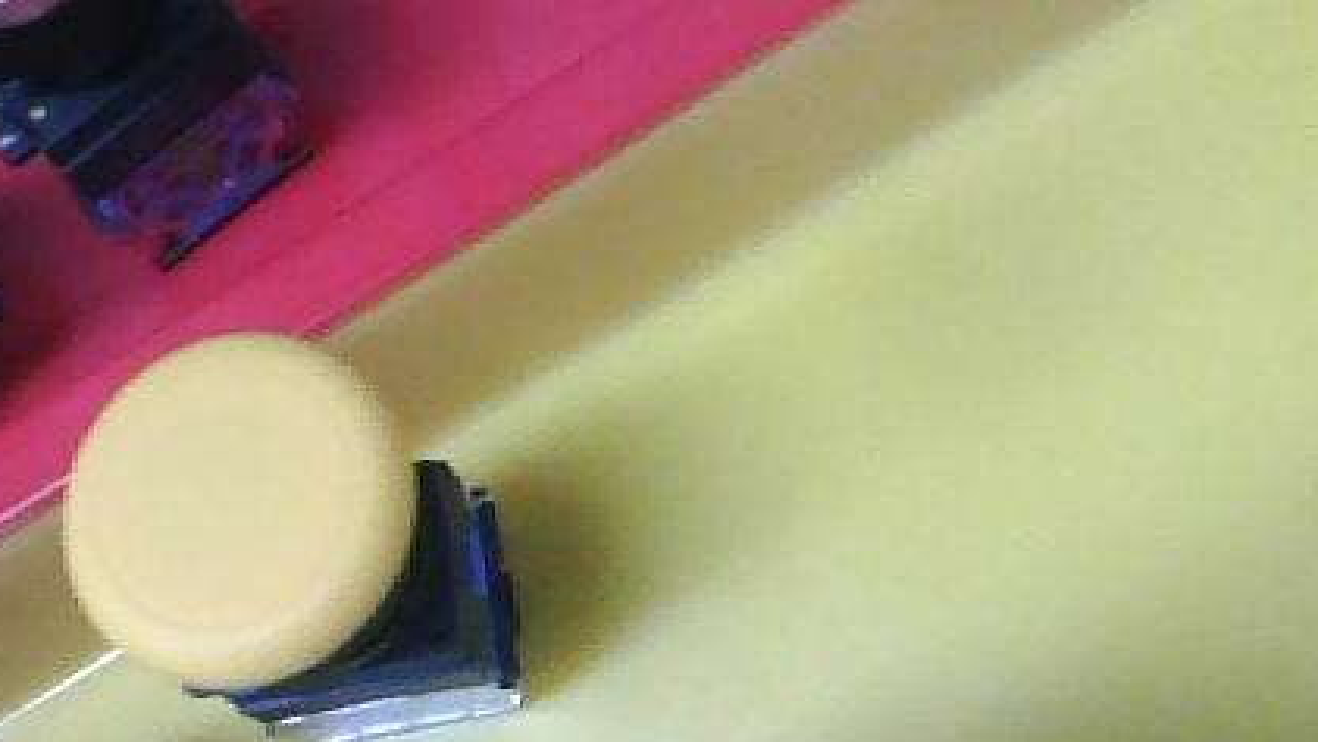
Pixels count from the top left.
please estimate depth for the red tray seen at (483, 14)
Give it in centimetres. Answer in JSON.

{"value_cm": 25.4}

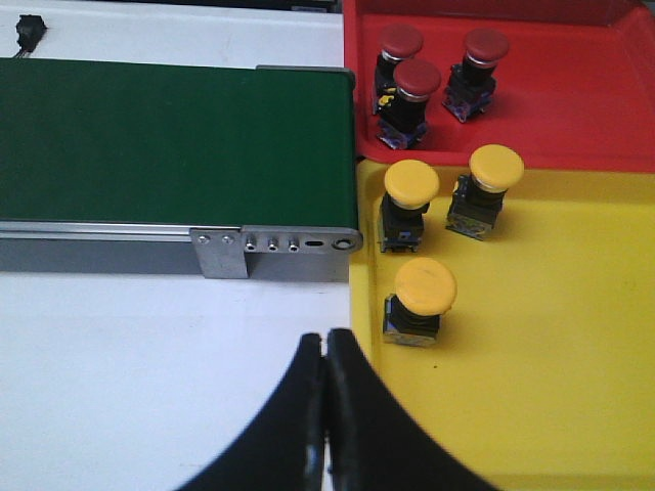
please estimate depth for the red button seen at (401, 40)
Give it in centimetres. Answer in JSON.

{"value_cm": 41.7}

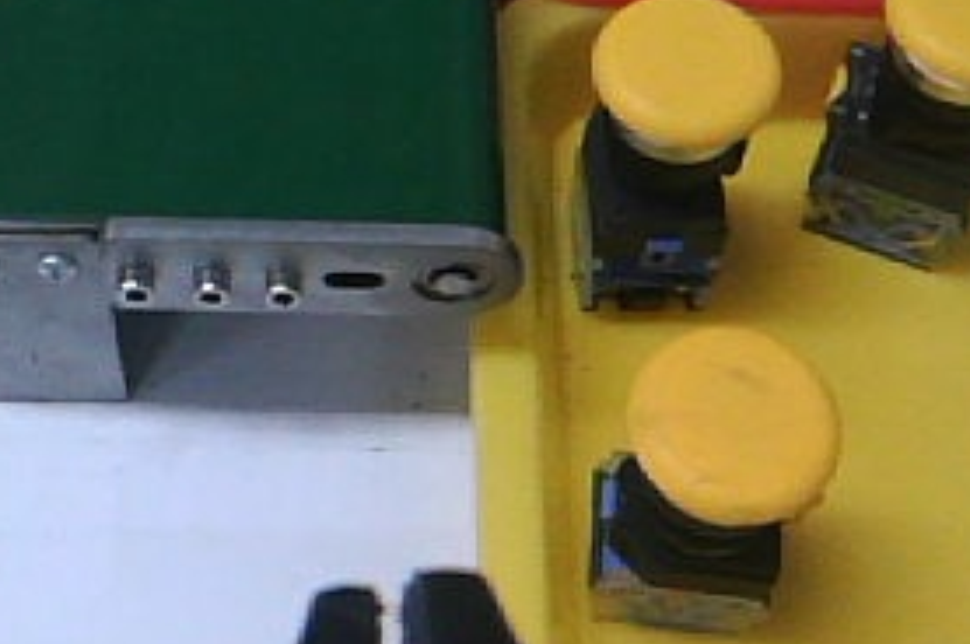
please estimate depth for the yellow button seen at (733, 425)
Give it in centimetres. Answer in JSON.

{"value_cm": 30.3}

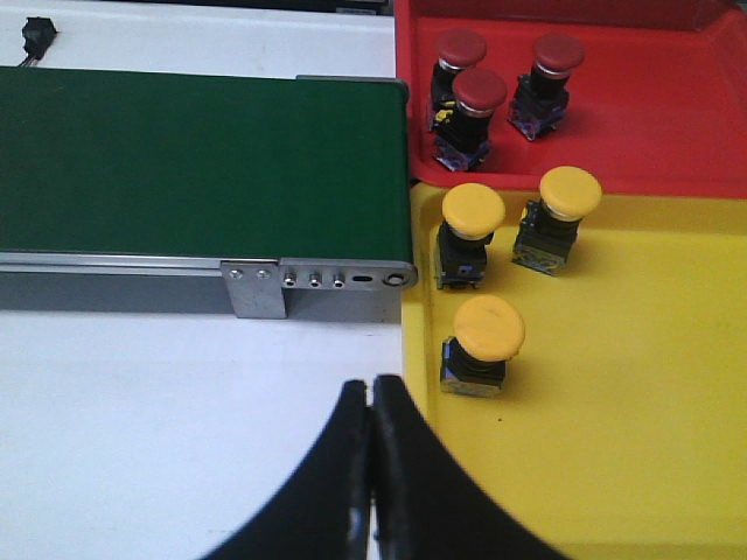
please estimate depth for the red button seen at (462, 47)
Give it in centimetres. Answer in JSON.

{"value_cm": 41.7}

